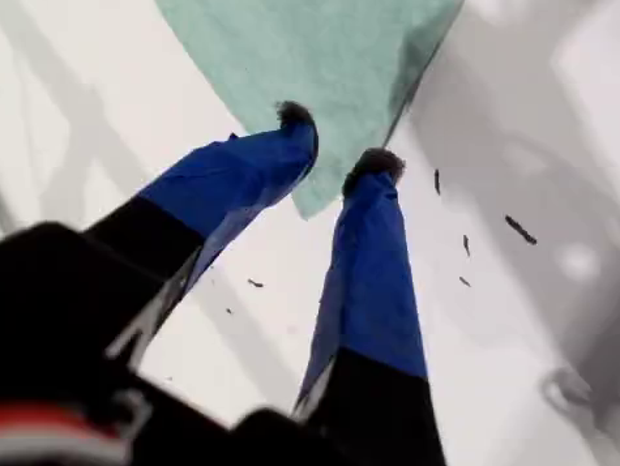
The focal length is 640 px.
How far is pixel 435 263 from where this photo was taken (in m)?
0.279

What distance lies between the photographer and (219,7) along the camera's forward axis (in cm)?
31.7

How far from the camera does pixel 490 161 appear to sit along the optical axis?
0.252 m

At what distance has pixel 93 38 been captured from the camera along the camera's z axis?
1.268 feet

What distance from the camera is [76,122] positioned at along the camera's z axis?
418 millimetres

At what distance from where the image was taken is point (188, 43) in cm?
33.8

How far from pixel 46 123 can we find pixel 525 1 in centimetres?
33.2

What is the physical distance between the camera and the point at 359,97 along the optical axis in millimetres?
282

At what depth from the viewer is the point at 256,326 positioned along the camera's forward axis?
0.361m

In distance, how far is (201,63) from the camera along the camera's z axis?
0.336m

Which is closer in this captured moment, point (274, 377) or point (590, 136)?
point (590, 136)

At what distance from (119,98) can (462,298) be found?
237mm

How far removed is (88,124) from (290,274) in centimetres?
17.5

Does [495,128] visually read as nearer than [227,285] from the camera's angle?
Yes

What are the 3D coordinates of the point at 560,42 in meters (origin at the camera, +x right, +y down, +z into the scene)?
(0.090, -0.069, 0.224)

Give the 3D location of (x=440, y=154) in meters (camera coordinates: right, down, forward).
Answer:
(0.055, -0.033, 0.264)

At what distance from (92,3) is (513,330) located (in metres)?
0.297

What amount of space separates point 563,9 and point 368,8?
0.081 m

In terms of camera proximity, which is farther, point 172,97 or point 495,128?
point 172,97

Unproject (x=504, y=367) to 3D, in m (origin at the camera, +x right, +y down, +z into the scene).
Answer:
(0.083, 0.057, 0.272)

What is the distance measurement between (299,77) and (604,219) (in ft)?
0.489
